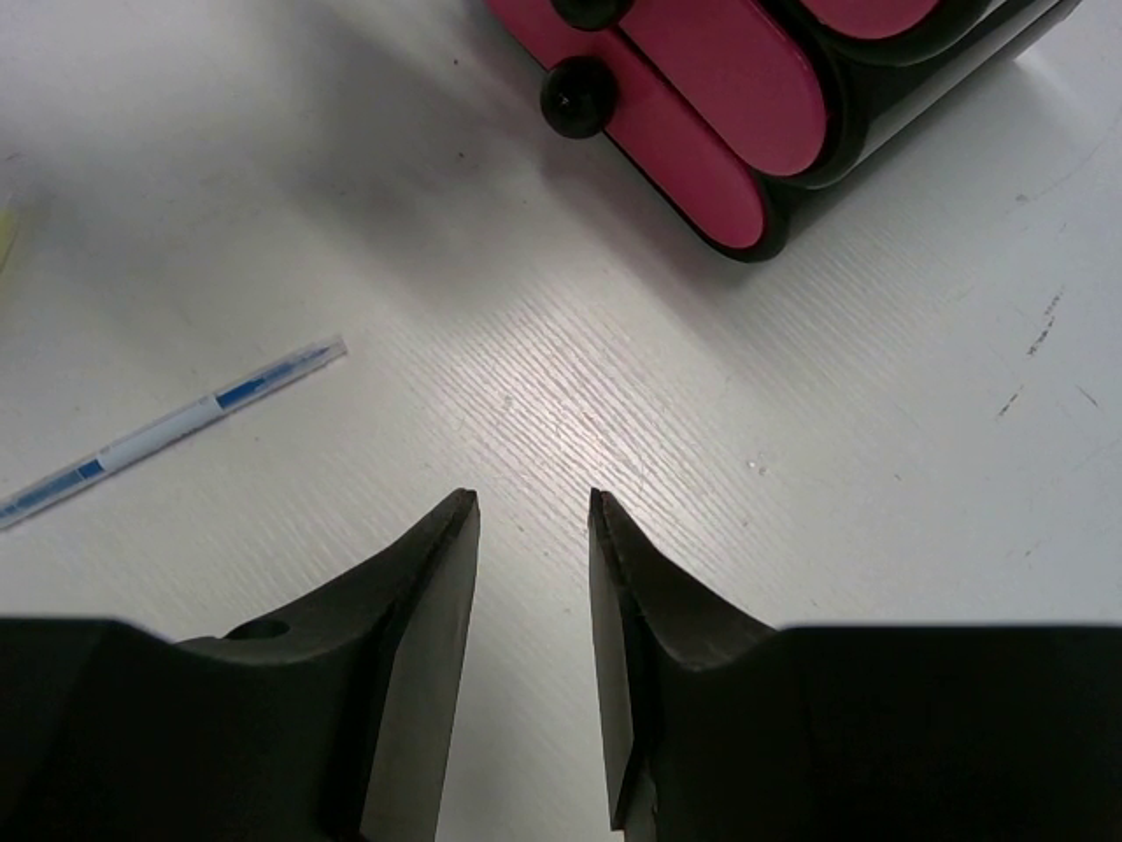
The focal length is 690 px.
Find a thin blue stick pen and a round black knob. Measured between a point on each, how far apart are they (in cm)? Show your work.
Thin blue stick pen: at (149, 439), depth ≈ 26.3 cm
Round black knob: at (579, 88), depth ≈ 26.0 cm
Difference in the image plane ≈ 21.3 cm
Depth difference = 26.3 - 26.0 = 0.3 cm
Straight-line distance = √(difference in the image plane² + depth difference²) = √(21.3² + 0.3²) = 21.3 cm
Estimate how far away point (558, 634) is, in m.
0.263
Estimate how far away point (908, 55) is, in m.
0.170
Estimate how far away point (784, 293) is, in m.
0.297
